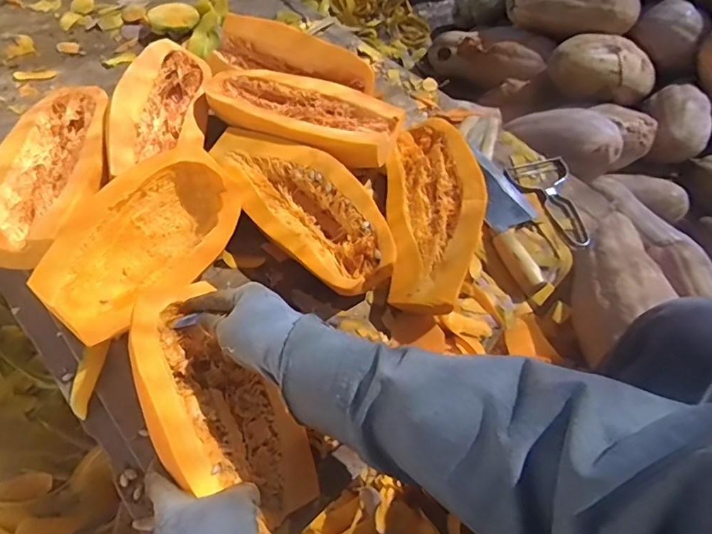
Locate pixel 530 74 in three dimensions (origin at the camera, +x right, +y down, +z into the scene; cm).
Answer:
(35.6, -39.8, 106.7)

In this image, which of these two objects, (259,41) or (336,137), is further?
(259,41)

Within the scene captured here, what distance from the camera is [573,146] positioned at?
0.824 metres

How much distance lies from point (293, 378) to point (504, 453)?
6.10 inches

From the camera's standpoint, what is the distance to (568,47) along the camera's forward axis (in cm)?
106.6

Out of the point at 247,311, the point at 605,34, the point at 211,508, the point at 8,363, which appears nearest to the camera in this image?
the point at 211,508

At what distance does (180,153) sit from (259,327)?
27.3 centimetres

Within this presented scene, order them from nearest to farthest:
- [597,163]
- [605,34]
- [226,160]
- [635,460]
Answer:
[635,460] → [226,160] → [597,163] → [605,34]

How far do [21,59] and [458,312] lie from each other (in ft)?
2.426

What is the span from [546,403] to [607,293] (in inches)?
18.38

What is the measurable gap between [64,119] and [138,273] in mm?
245

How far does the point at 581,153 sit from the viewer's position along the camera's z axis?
82.6cm

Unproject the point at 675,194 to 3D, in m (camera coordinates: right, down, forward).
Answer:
(0.540, -0.124, 0.902)

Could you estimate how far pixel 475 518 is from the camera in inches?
12.45

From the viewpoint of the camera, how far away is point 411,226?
2.005 feet

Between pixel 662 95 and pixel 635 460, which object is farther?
pixel 662 95

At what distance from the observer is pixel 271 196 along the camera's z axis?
590 mm

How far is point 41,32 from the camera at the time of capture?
0.746m

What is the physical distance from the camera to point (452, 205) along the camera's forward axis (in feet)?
1.992

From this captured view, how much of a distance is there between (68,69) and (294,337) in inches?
24.37

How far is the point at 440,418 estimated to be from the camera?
32.5cm

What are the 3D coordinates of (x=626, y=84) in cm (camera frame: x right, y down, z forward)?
(53.6, -36.5, 105.0)
